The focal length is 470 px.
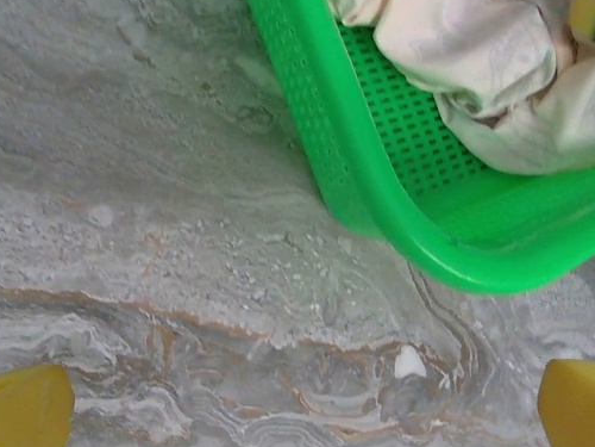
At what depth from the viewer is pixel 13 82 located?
20.4 cm

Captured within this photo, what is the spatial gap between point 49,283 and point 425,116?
228mm

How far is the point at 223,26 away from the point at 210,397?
191 mm

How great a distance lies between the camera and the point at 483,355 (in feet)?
0.929

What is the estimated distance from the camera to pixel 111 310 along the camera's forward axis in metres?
0.204

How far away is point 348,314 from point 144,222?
11.5 centimetres

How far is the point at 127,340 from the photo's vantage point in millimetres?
205

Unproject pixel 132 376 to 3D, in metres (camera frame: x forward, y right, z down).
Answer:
(0.203, -0.071, 0.066)

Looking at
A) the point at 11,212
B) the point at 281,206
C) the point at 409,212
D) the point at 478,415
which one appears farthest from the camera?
the point at 478,415

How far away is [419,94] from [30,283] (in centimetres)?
23.8

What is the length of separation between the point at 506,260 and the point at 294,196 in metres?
0.114

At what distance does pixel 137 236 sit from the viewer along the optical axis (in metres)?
0.214

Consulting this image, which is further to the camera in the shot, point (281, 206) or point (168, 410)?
point (281, 206)

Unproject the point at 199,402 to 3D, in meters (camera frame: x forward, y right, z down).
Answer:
(0.212, -0.044, 0.081)

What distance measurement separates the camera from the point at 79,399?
0.633 ft

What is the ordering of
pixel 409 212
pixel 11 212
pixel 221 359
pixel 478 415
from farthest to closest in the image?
pixel 478 415 → pixel 221 359 → pixel 11 212 → pixel 409 212

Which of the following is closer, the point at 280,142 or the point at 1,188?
the point at 1,188

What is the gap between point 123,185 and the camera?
0.707 ft

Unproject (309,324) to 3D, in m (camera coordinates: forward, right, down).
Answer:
(0.241, 0.006, 0.052)

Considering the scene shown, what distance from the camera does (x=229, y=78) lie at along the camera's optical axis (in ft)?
0.813

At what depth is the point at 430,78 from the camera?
262mm

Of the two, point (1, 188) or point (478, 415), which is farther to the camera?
point (478, 415)

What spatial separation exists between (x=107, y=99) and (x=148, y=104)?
19 millimetres
